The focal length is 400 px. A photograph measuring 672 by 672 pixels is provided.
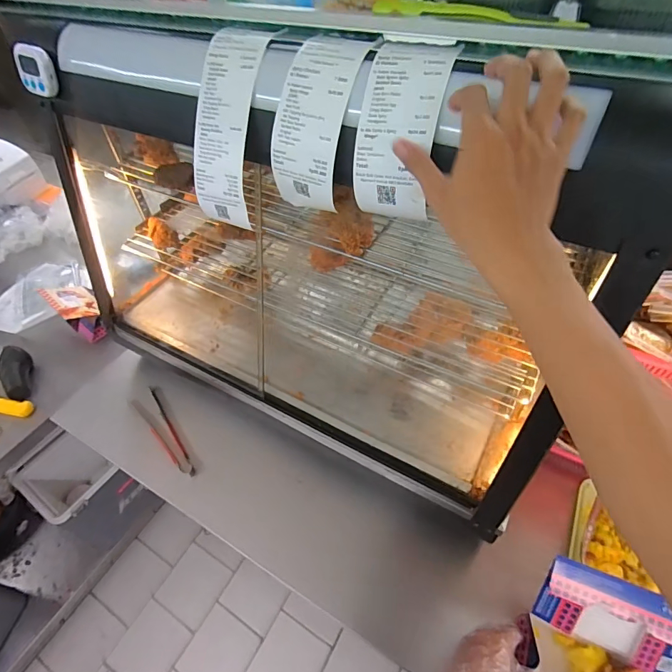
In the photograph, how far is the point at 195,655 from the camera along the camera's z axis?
1.363 meters

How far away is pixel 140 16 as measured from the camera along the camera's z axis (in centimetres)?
56.1

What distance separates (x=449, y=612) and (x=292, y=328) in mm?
629

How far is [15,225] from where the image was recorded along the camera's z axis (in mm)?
1364

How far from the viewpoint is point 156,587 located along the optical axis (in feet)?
4.852

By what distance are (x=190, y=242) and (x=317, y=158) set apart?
55.6 cm

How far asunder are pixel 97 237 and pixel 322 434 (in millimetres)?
587

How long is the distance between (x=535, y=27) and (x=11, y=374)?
120.3 cm

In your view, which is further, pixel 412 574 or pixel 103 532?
pixel 103 532

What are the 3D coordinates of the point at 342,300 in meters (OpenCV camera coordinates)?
(0.015, -0.080, 0.910)

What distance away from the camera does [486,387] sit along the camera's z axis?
0.750m

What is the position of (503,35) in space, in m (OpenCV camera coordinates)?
(0.161, -0.290, 0.387)

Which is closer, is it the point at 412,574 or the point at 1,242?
the point at 412,574

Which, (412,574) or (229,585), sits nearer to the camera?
(412,574)

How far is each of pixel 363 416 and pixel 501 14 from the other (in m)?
0.570

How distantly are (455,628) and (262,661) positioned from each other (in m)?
0.913

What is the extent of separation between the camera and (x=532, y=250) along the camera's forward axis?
0.281 meters

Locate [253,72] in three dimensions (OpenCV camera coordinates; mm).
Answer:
(-93, -296, 451)

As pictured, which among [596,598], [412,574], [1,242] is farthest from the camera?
[1,242]

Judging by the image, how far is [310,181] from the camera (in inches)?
18.01

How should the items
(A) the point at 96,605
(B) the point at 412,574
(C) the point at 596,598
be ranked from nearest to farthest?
1. (C) the point at 596,598
2. (B) the point at 412,574
3. (A) the point at 96,605

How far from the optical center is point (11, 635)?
1.286 meters

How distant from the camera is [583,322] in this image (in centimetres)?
27.1
